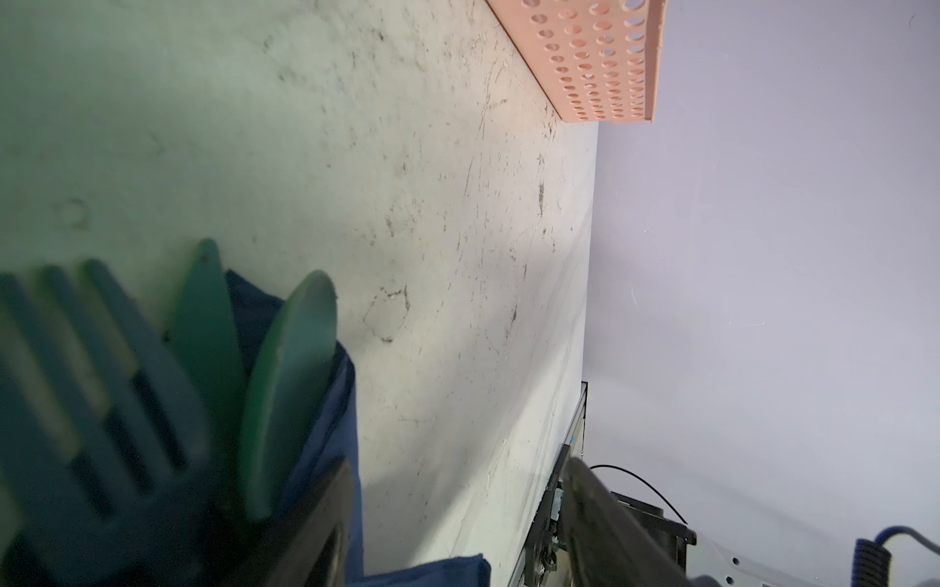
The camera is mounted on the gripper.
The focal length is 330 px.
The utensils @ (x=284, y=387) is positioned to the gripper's left.
